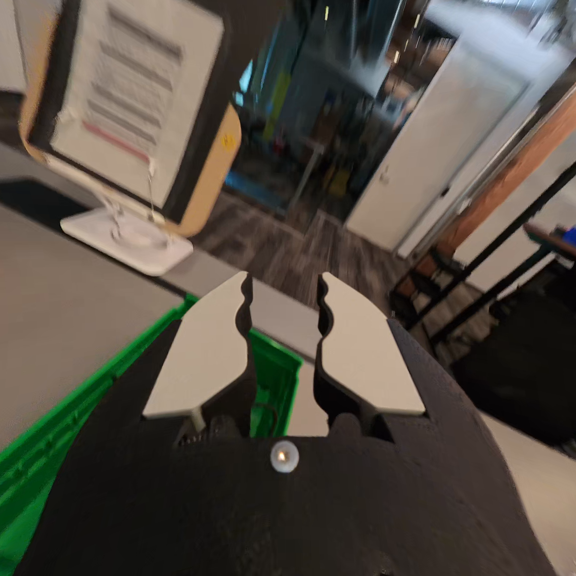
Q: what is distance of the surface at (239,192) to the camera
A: About 311.7 centimeters from the camera.
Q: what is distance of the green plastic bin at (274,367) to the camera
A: About 40.0 centimeters from the camera.
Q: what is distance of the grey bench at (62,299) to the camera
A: About 39.1 centimeters from the camera.
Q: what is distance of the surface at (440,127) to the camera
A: About 313.6 centimeters from the camera.
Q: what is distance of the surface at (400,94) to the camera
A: About 334.1 centimeters from the camera.
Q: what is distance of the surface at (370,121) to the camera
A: About 378.5 centimeters from the camera.
